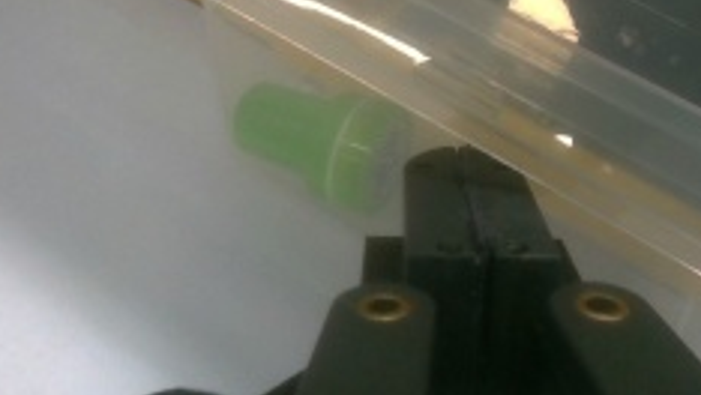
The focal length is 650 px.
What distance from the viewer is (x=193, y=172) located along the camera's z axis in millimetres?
189

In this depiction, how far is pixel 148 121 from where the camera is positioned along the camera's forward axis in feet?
0.65

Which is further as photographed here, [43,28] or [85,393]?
[43,28]

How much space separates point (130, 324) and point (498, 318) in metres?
0.11

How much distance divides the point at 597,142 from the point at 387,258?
31mm

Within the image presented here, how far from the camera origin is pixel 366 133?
0.10 metres

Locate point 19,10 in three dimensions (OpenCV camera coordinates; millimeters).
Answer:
(-108, -62, 218)

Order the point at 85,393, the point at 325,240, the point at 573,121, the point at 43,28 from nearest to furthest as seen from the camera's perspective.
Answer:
1. the point at 573,121
2. the point at 85,393
3. the point at 325,240
4. the point at 43,28

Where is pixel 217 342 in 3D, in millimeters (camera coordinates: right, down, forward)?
(-32, 35, 163)

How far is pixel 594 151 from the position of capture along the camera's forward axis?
7.3cm

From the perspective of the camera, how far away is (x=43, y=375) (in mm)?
157

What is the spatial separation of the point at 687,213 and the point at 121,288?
0.14m

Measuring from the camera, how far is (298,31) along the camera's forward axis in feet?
0.28

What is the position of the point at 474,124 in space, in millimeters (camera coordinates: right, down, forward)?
(16, -9, 80)

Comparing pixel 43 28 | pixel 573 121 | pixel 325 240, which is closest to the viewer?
pixel 573 121

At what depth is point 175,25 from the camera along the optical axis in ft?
0.72

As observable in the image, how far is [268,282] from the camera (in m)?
0.17

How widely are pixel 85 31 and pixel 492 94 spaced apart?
0.18 metres

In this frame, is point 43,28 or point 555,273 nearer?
point 555,273

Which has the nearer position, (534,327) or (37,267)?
(534,327)

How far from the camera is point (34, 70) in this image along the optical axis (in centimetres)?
20.5

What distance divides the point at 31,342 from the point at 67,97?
7.6cm
